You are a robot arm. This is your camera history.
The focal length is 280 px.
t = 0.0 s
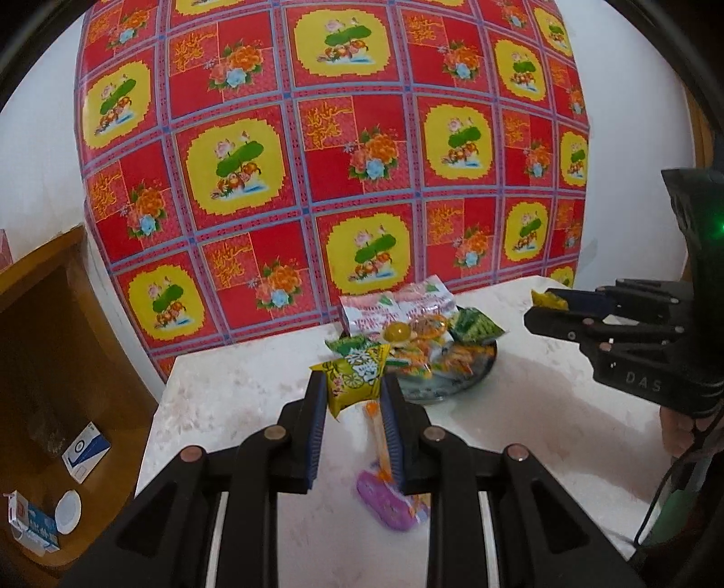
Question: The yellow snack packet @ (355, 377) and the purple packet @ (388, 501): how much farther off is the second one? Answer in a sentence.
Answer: With the yellow snack packet @ (355, 377) set to zero depth, the purple packet @ (388, 501) sits at 3.2 centimetres.

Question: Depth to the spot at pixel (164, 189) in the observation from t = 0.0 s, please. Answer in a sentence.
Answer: The spot at pixel (164, 189) in the observation from t = 0.0 s lies at roughly 25.3 centimetres from the camera.

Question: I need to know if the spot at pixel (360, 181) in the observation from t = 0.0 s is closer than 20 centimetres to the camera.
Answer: No

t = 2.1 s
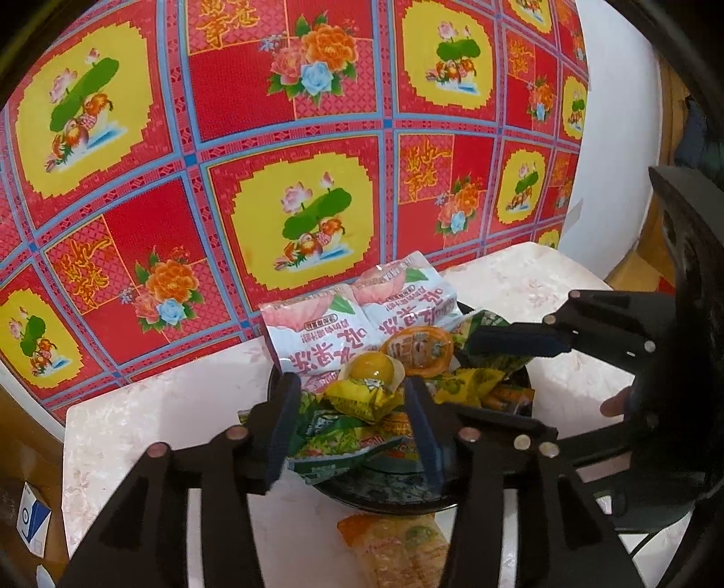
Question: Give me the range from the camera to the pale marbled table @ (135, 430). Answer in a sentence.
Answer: From the viewpoint of this photo, the pale marbled table @ (135, 430) is 15.4 centimetres away.

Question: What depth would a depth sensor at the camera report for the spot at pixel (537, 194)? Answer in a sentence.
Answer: The spot at pixel (537, 194) lies at roughly 31.7 centimetres from the camera.

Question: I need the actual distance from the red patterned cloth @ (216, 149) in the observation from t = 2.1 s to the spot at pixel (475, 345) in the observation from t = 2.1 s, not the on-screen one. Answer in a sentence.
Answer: The spot at pixel (475, 345) in the observation from t = 2.1 s lies at a distance from the red patterned cloth @ (216, 149) in the observation from t = 2.1 s of about 20.3 centimetres.

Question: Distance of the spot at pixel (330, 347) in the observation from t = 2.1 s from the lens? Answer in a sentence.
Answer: From the look of it, the spot at pixel (330, 347) in the observation from t = 2.1 s is 16.7 centimetres from the camera.

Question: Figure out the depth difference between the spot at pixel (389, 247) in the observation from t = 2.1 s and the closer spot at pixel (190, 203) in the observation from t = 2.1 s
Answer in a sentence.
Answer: Measured from the camera, the spot at pixel (389, 247) in the observation from t = 2.1 s sits behind the spot at pixel (190, 203) in the observation from t = 2.1 s by 10.3 centimetres.

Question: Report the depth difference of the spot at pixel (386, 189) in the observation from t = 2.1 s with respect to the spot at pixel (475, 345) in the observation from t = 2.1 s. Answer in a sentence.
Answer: How much farther the spot at pixel (386, 189) in the observation from t = 2.1 s is than the spot at pixel (475, 345) in the observation from t = 2.1 s from the camera: 6.5 centimetres.

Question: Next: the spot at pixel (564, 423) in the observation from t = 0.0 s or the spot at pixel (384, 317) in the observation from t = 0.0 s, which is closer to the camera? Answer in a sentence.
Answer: Looking at the spot at pixel (564, 423) in the observation from t = 0.0 s and the spot at pixel (384, 317) in the observation from t = 0.0 s, the camera sits closer to the spot at pixel (564, 423) in the observation from t = 0.0 s.

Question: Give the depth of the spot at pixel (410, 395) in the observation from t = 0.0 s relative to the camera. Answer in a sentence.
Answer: From where the picture was taken, the spot at pixel (410, 395) in the observation from t = 0.0 s is about 23.5 centimetres away.

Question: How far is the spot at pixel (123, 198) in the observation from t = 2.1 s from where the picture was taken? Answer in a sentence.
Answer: Measured from the camera, the spot at pixel (123, 198) in the observation from t = 2.1 s is 12.6 centimetres away.

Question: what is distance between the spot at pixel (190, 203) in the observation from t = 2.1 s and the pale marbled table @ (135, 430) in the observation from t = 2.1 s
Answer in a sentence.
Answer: The distance separating the spot at pixel (190, 203) in the observation from t = 2.1 s and the pale marbled table @ (135, 430) in the observation from t = 2.1 s is roughly 17.9 centimetres.

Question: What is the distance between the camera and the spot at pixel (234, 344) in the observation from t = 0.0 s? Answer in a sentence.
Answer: The camera is separated from the spot at pixel (234, 344) in the observation from t = 0.0 s by 35.8 centimetres.

